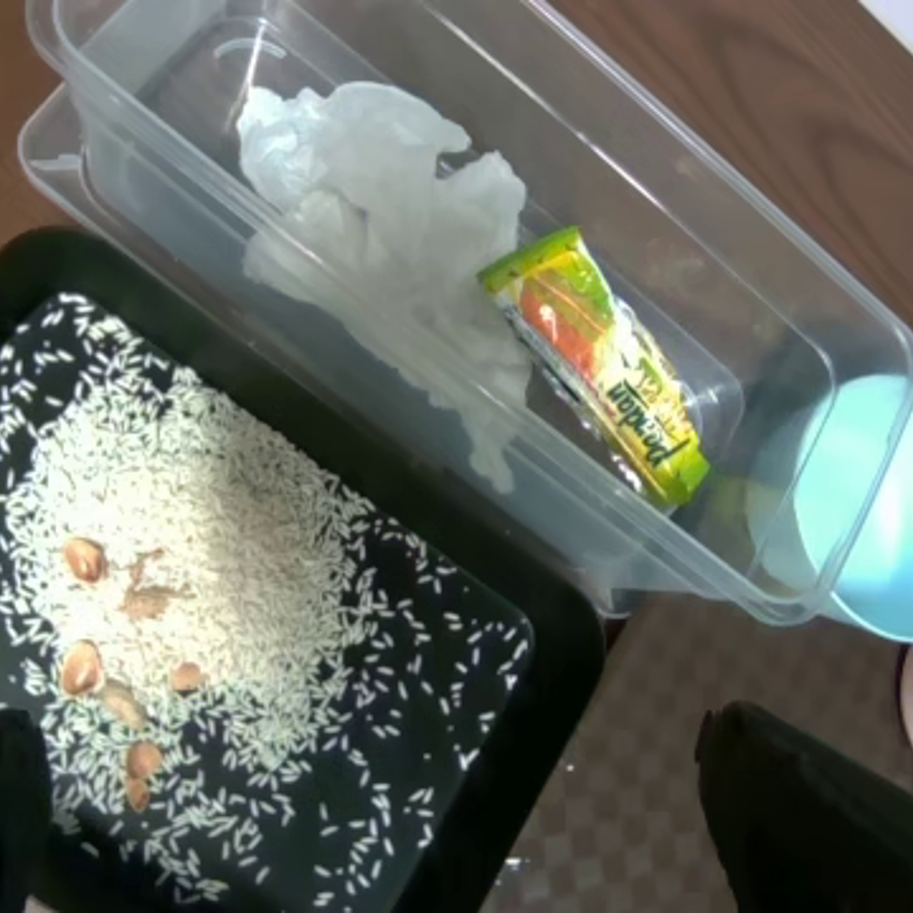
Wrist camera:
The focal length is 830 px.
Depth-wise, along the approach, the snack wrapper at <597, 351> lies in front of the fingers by 27.6 centimetres.
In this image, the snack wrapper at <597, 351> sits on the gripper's right.
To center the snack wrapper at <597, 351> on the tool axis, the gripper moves 10.0 centimetres to the right and 4.5 centimetres down.
